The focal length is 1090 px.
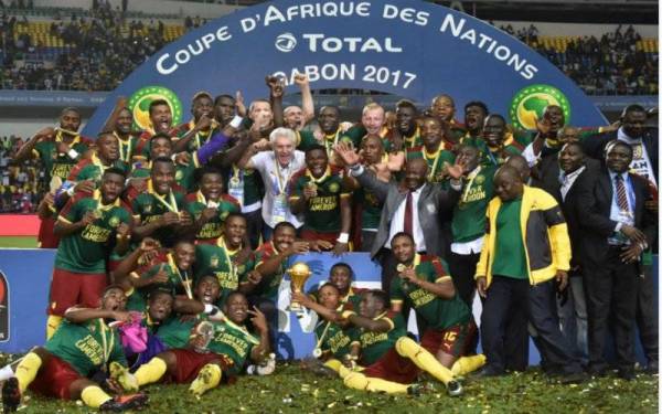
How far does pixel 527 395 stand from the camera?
7.89 meters

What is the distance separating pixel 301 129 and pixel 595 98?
23.1 m

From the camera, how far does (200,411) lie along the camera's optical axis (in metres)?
7.47

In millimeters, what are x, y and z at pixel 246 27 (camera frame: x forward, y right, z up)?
(12602, -976, 2081)

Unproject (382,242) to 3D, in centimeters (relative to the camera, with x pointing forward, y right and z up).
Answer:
(920, 43, -30)

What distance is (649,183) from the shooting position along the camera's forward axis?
8969 mm

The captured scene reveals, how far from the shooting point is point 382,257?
9.27 meters

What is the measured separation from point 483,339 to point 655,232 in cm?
182

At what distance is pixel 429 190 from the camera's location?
9164 millimetres

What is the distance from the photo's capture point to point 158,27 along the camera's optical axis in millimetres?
35281

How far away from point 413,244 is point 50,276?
3.39m

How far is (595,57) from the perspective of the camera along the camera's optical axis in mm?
34250

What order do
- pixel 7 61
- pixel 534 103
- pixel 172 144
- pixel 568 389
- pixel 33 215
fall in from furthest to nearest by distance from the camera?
1. pixel 7 61
2. pixel 33 215
3. pixel 534 103
4. pixel 172 144
5. pixel 568 389

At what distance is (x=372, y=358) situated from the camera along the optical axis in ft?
27.7

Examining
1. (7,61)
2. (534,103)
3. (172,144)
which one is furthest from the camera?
(7,61)

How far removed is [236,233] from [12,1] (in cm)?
2939

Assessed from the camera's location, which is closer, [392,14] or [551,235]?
[551,235]

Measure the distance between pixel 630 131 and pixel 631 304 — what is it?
1572mm

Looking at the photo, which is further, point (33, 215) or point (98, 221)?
point (33, 215)

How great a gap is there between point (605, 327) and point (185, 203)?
3.62 m

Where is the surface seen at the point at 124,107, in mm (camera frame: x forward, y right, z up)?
(10836, -2058, 988)

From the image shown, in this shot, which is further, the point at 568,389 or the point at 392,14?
the point at 392,14

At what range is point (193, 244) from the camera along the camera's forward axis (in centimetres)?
890
